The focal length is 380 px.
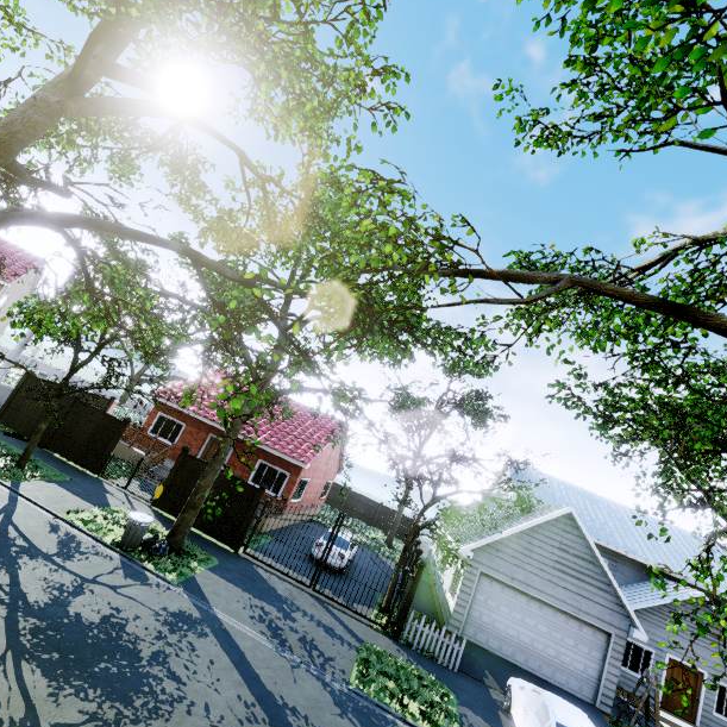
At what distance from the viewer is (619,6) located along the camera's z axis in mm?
2749

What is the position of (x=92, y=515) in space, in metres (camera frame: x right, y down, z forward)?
(-8.80, 4.95, 12.50)

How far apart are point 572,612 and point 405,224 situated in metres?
17.0

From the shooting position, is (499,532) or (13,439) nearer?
(499,532)

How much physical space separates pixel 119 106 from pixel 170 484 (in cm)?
1354

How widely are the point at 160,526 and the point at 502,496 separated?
22.0 metres

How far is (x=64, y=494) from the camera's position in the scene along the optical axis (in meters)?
13.3

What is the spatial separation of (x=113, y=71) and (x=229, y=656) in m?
12.3

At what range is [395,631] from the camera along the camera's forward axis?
1315 centimetres

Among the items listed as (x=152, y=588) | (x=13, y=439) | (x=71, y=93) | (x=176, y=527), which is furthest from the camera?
(x=13, y=439)

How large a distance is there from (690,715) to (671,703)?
0.80 meters

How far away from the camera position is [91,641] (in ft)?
23.9

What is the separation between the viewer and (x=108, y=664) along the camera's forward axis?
273 inches

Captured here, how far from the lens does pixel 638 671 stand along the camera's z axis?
17.5 meters

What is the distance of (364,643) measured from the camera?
11.9m

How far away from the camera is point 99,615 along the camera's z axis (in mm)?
8091

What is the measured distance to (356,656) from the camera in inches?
431

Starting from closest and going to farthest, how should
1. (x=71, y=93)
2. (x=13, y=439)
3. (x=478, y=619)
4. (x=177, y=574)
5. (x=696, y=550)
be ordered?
(x=71, y=93)
(x=177, y=574)
(x=478, y=619)
(x=13, y=439)
(x=696, y=550)

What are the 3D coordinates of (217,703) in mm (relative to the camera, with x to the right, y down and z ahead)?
(-2713, 6328, 7108)

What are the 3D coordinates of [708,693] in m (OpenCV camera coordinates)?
(15.55, 14.84, 16.88)

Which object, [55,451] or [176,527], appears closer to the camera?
[176,527]

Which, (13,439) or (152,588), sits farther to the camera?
(13,439)

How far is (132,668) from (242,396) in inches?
265
